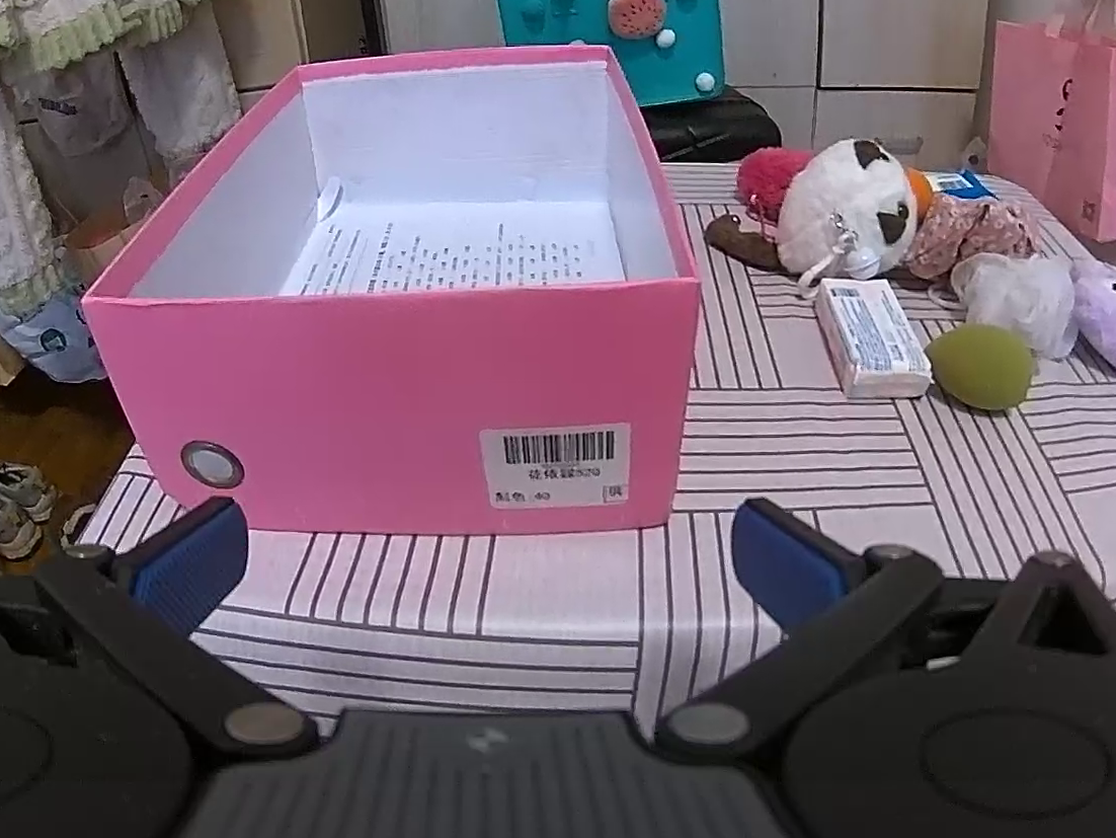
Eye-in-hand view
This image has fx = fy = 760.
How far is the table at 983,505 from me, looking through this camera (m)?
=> Approx. 0.263 m
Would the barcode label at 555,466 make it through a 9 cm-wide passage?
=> Yes
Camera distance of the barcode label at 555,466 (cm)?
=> Approx. 25.9 cm
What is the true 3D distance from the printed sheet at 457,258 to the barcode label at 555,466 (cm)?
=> Approx. 22.1 cm
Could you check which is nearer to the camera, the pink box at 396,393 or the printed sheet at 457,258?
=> The pink box
